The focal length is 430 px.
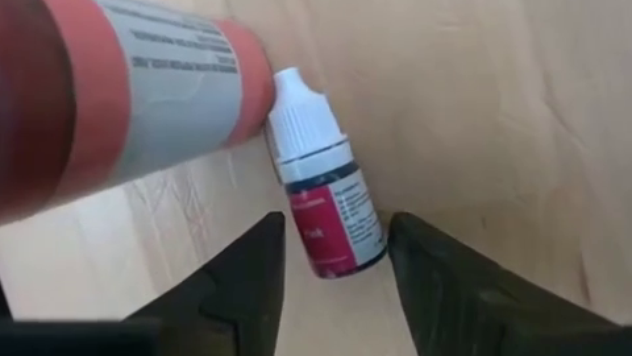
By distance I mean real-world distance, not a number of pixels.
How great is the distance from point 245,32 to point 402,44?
0.037 meters

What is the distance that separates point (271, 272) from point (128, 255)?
75mm

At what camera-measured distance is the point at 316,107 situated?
10.1 centimetres

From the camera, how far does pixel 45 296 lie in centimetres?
14.6

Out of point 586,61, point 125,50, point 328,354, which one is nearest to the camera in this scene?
point 125,50

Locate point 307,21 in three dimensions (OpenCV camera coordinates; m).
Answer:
(-0.002, -0.037, 0.100)

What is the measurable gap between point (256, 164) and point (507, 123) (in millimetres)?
61

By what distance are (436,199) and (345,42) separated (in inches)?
1.68

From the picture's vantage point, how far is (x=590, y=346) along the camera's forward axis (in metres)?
0.047

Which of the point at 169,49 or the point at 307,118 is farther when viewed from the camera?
the point at 307,118

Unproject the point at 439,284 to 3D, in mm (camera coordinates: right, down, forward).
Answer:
(23, 20, 82)

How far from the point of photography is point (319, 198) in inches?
3.88

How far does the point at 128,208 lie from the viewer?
128 millimetres

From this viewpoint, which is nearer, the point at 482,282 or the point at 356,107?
the point at 482,282

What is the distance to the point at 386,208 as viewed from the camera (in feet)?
0.350

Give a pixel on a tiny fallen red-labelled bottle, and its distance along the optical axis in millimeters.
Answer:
[324,201], 99 millimeters

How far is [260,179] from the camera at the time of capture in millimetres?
114

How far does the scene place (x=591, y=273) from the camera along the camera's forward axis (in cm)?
9.8
